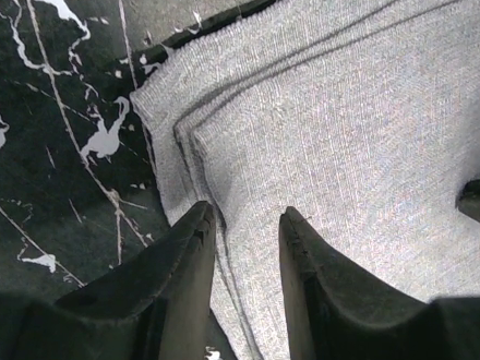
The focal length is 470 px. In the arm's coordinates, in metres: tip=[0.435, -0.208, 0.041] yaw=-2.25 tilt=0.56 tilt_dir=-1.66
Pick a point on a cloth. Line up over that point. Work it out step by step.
Cloth: at (439, 72)
Going straight down, the gripper lands at: (218, 177)
Offset right in the image ~ 0.101 m
Offset up in the image ~ 0.020 m
Image right, in the arm's axes = (cos(yaw), sin(yaw)) = (cos(-2.25), sin(-2.25)) = (-0.628, -0.778)
Image up, in the arm's axes = (-sin(yaw), cos(yaw)) = (0.778, -0.628)
Move = offset right * image right + offset up * image up = 0.101 * (-0.628, -0.778) + 0.020 * (0.778, -0.628) = (-0.048, -0.091) m
New position = tip + move = (0.435, -0.208) + (-0.048, -0.091) = (0.387, -0.299) m
Distance to move = sqrt((-0.048)**2 + (-0.091)**2) = 0.103 m
Lined up to begin with (within 0.02 m)? 0.103 >= 0.02, so no
